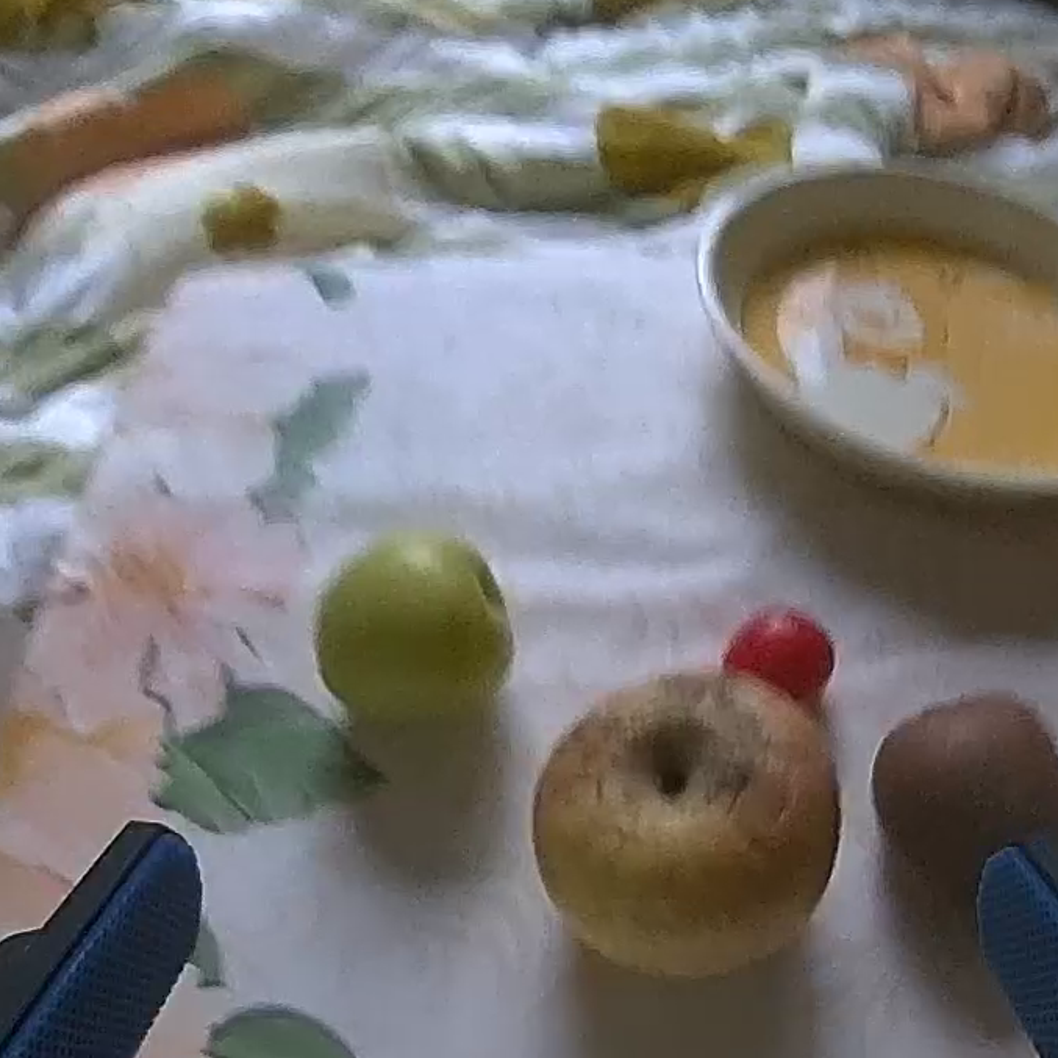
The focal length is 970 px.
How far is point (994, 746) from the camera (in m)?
0.226
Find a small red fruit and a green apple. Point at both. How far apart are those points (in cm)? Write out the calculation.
Small red fruit: at (782, 652), depth ≈ 26.3 cm
Green apple: at (414, 625), depth ≈ 24.3 cm
Offset across the image ≈ 9.8 cm
Depth offset = 26.3 − 24.3 = 2.0 cm
Total distance = √(offset across the image² + depth offset²) = √(9.8² + 2.0²) = 10.0 cm
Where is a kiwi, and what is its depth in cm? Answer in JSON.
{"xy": [972, 769], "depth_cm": 22.3}
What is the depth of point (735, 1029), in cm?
22.2
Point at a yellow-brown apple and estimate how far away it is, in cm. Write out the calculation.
Location: (683, 824)
Edge pixels: (534, 842), (838, 808)
Size in pixels = √((838 − 534)² + (842 − 808)²) = 306 px
Real size ≈ 6.7 cm
Distance = focal length × real size ÷ size in pixels = 970 × 6.7 ÷ 306 = 21.2 cm
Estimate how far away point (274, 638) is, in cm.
29.2
